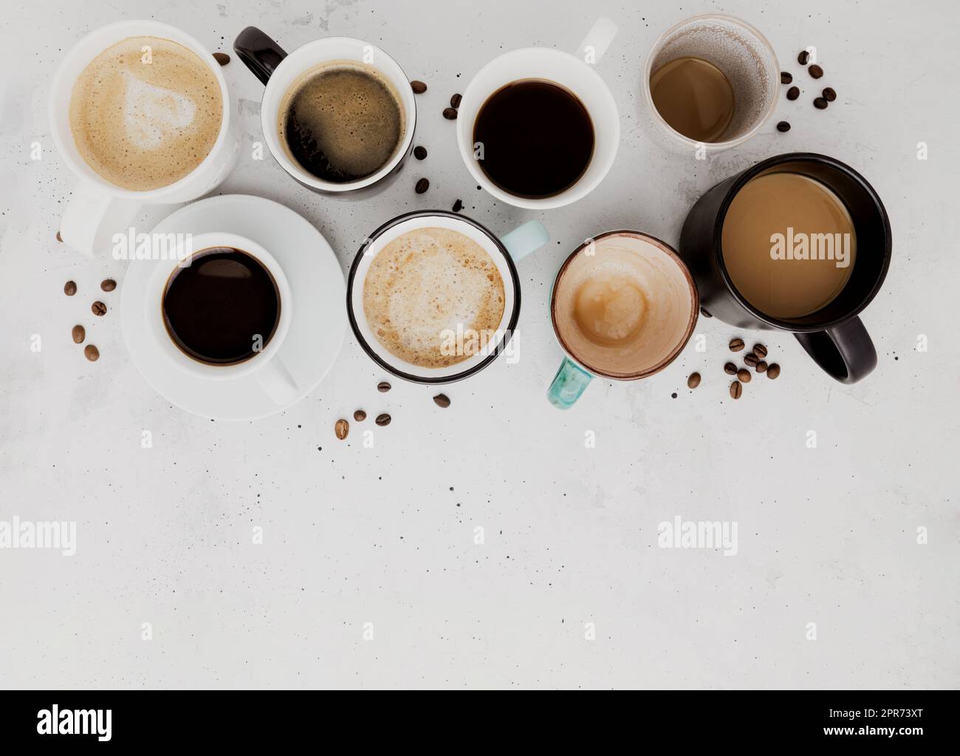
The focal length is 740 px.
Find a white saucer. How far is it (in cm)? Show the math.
Position in the image: (304, 327)
Edges: (170, 400), (312, 227)
Size in pixels = √((312 - 170)² + (400 - 227)²) = 224 px
True size ≈ 14.0 cm
Depth = focal length × true size / size in pixels = 740 × 14.0 / 224 = 46.2 cm
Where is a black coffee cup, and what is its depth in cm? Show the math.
Position in the image: (834, 318)
Edges: (707, 191), (876, 351)
Size in pixels = √((876 - 707)² + (351 - 191)²) = 233 px
True size ≈ 13.3 cm
Depth = focal length × true size / size in pixels = 740 × 13.3 / 233 = 42.2 cm
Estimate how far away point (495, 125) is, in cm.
43.4
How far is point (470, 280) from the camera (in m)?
0.457
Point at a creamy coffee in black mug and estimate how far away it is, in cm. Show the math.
Position in the image: (793, 255)
Edges: (724, 182), (876, 364)
Size in pixels = √((876 - 724)² + (364 - 182)²) = 237 px
True size ≈ 14.2 cm
Depth = focal length × true size / size in pixels = 740 × 14.2 / 237 = 44.3 cm
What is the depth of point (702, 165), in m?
0.486
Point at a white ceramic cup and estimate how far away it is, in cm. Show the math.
Position in the image: (111, 198)
Edges: (103, 250), (156, 21)
Size in pixels = √((156 - 103)² + (250 - 21)²) = 235 px
True size ≈ 13.2 cm
Depth = focal length × true size / size in pixels = 740 × 13.2 / 235 = 41.6 cm
